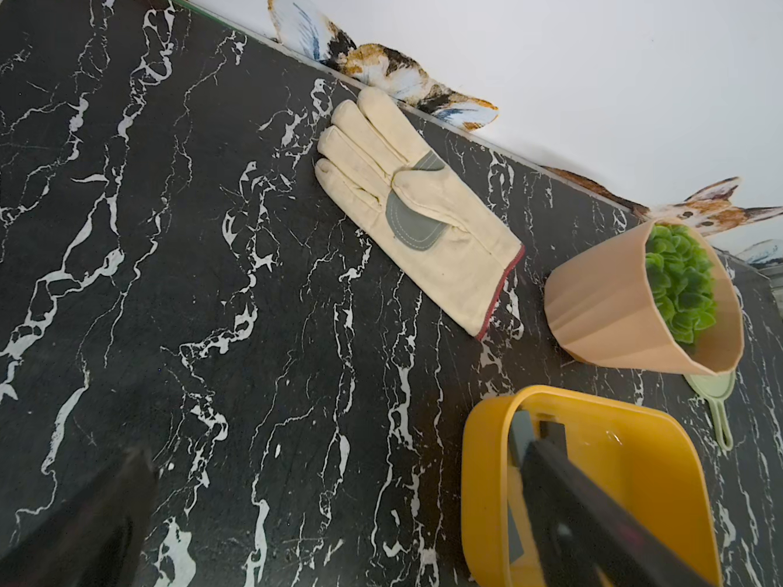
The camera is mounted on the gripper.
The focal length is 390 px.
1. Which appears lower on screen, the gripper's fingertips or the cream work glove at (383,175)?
the gripper's fingertips
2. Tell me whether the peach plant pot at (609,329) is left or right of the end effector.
right
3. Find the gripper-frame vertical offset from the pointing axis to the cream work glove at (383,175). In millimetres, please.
35 mm down
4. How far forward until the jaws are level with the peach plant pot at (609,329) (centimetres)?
22.8 cm
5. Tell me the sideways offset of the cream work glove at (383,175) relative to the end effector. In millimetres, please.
41 mm to the right
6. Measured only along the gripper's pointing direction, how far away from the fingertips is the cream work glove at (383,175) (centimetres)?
32.0 cm
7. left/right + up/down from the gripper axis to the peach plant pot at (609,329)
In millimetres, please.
249 mm to the right / 144 mm down
